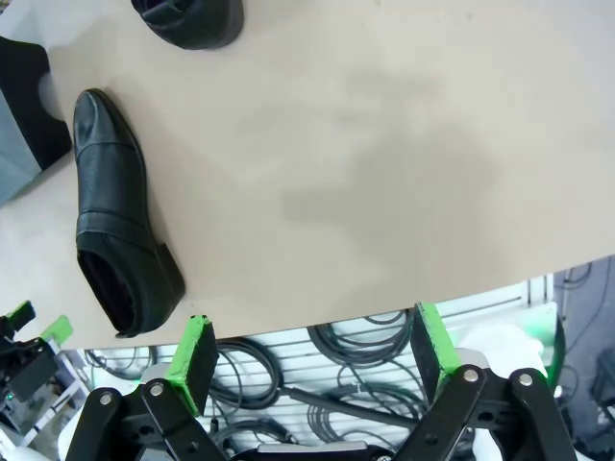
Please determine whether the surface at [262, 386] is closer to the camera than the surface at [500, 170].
no

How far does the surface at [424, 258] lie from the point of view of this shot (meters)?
0.325

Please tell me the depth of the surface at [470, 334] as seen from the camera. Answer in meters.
0.490

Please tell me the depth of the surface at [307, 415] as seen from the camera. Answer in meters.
0.640

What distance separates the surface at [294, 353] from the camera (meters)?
0.586

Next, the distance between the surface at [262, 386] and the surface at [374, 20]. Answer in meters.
0.618

